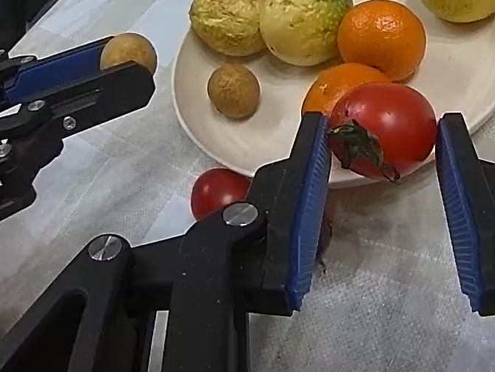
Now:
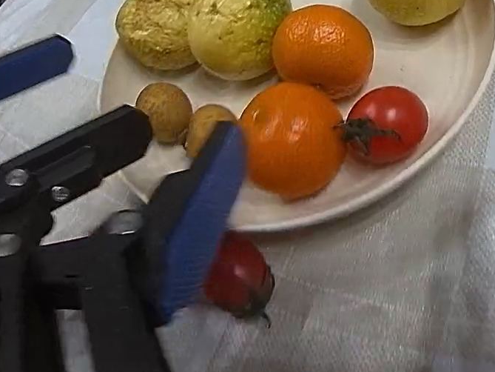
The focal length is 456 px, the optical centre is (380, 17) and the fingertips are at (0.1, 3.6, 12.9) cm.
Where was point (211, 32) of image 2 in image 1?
[283, 20]
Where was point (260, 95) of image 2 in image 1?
[326, 74]
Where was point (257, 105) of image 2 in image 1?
[324, 81]
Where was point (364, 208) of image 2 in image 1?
[416, 172]
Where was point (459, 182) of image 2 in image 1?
out of view
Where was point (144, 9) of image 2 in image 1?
out of view
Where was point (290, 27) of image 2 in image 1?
[355, 16]
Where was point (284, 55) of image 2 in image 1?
[349, 40]
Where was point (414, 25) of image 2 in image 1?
[461, 22]
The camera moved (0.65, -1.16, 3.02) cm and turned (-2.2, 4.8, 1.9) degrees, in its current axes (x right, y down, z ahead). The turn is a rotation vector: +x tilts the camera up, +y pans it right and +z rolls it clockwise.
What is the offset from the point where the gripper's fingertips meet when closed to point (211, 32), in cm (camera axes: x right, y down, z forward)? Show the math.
In image 1: (283, 20)
Lens distortion: too large to triangulate
Depth: about 18.3 cm
Right of the camera: about -7.1 cm
Down from the camera: about 0.6 cm
Offset = (right, down, depth) - fingertips = (-7.1, 0.6, 18.3) - (0.1, 3.6, 12.9) = (-7.2, -3.0, 5.4) cm
Between the fingers? no
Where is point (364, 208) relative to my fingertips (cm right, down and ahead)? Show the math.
In image 1: (416, 172)
Lens distortion: too large to triangulate
Depth: about 15.9 cm
Right of the camera: about -0.6 cm
Down from the camera: about 7.1 cm
Offset = (right, down, depth) - fingertips = (-0.6, 7.1, 15.9) - (0.1, 3.6, 12.9) = (-0.7, 3.5, 3.0) cm
Between the fingers? no
